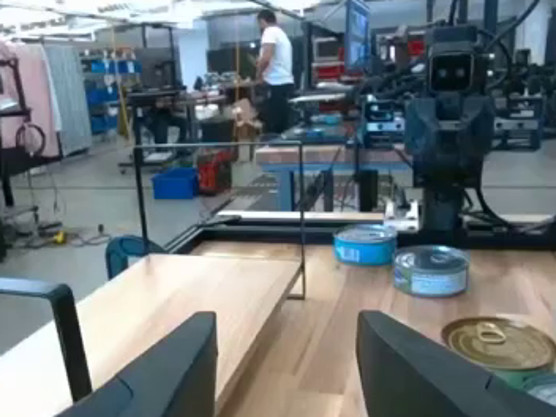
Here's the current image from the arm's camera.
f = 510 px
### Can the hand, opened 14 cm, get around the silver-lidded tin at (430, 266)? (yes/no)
yes

